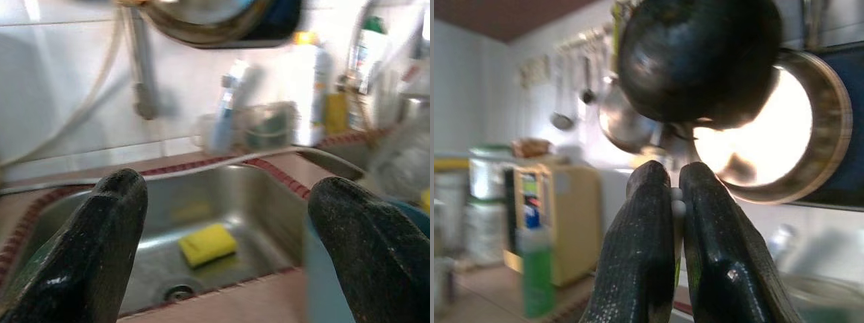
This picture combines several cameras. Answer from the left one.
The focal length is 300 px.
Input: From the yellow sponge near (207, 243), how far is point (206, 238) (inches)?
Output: Roughly 0.5 in.
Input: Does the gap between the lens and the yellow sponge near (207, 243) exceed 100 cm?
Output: No.
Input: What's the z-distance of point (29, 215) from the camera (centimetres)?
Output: Somewhere near 43.8 cm.
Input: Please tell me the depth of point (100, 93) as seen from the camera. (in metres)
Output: Looks like 0.561 m.
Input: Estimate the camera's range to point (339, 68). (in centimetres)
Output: Looks like 70.8 cm.
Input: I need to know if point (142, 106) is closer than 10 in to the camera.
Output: No.
